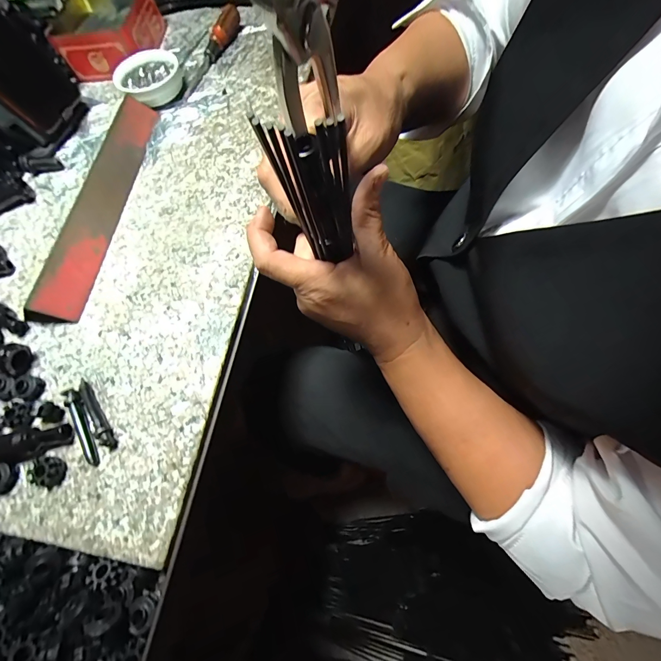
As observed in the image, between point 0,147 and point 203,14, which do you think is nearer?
point 0,147

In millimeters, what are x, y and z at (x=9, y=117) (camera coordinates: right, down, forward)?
(-328, -218, 339)

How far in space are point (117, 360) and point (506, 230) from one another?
1.009 ft

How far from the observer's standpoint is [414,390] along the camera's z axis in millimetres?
226

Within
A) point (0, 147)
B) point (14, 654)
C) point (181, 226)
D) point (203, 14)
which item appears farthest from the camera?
point (203, 14)

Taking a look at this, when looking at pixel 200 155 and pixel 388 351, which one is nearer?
pixel 388 351

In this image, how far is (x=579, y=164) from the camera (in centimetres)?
17.7

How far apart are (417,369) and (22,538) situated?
0.925ft

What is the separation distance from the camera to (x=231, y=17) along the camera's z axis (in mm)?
418

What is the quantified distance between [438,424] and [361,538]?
79.1 cm

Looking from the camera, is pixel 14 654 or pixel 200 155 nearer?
pixel 14 654

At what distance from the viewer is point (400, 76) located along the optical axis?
23.8cm

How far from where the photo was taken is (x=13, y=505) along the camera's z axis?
22.9cm

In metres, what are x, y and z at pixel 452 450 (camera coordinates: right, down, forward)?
(0.082, 0.081, 0.224)

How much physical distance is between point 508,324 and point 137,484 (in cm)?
26.9

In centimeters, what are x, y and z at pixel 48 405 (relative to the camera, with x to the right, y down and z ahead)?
(-20.6, 5.5, 24.2)

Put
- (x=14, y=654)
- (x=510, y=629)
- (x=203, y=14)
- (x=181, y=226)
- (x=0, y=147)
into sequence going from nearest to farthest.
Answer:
(x=14, y=654)
(x=181, y=226)
(x=0, y=147)
(x=203, y=14)
(x=510, y=629)

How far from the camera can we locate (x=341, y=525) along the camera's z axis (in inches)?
34.35

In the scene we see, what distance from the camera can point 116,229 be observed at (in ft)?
1.062

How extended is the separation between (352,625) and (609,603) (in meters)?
0.831

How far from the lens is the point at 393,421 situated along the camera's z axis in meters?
0.341

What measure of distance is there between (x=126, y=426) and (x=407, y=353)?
0.685 feet

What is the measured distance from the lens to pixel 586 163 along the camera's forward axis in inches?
6.76
